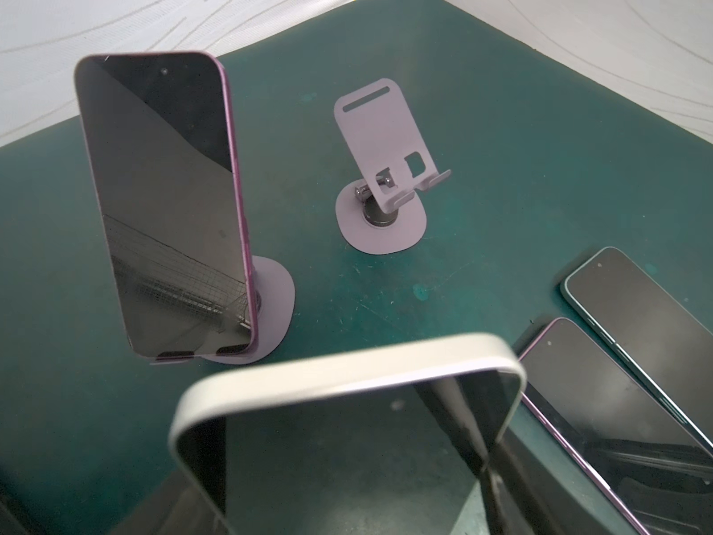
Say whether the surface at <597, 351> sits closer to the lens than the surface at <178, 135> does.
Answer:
No.
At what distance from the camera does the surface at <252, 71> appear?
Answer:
36 centimetres.
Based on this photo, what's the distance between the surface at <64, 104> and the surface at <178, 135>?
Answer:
31 centimetres.
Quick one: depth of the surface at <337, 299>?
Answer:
24 centimetres.
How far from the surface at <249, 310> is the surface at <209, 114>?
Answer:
10 centimetres.
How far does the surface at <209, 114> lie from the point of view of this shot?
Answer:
14 centimetres.
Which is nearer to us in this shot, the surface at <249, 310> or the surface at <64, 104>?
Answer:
The surface at <249, 310>.
